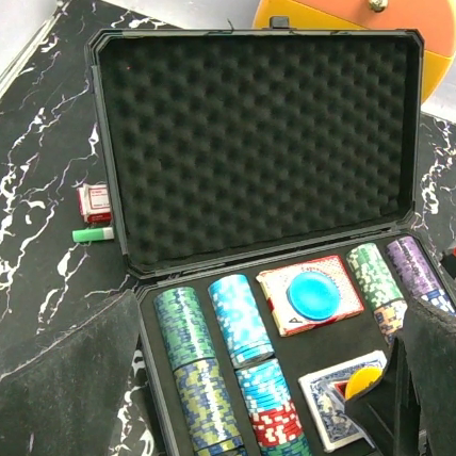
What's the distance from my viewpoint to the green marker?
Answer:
19.0 in
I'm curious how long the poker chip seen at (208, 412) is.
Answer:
2.7 in
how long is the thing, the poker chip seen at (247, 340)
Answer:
3.2 in
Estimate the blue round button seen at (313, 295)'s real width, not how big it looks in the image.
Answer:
2.0 in
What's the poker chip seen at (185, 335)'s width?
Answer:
1.5 in
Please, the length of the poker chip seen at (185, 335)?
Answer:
2.6 in
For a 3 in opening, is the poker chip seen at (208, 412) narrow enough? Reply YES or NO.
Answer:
YES
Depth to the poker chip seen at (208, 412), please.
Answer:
14.4 in
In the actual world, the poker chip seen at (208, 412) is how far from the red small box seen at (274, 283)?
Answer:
5.4 in
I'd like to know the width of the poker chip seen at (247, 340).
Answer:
1.4 in
